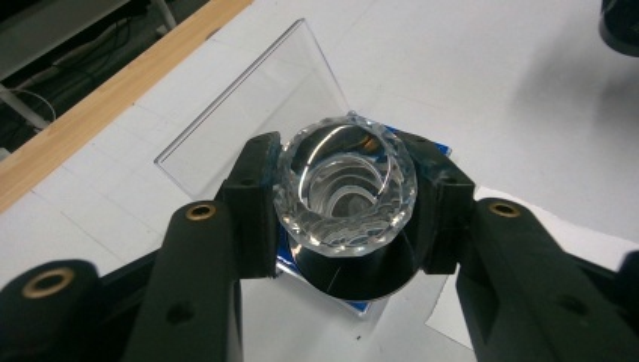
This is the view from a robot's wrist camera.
- the spot at (510, 148) camera depth (inches): 9.9
- the spot at (235, 91) observed depth (inches): 7.8
- estimated depth of the spot at (237, 80) (inches): 7.8
- the spot at (235, 91) to the spot at (8, 109) dist (inches): 62.5
- farther one between the spot at (8, 109) and the spot at (243, 30): spot at (8, 109)
- distance from camera to the spot at (100, 17) (inches): 55.4
- the spot at (392, 21) z distance from camera (inches): 14.2
